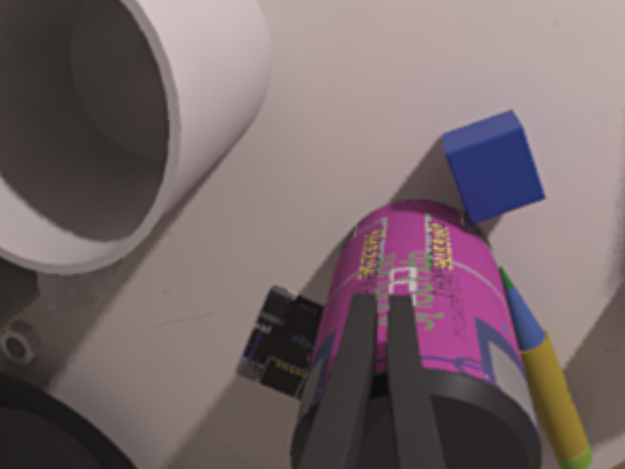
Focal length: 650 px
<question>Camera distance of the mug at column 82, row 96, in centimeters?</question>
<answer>25.7</answer>
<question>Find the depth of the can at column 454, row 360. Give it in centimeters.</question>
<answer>15.3</answer>
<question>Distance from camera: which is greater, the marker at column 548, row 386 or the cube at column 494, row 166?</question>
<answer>marker</answer>
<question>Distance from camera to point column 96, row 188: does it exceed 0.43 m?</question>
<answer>no</answer>
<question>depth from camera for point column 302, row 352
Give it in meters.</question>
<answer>0.293</answer>
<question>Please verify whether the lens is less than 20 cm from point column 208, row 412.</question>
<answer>no</answer>
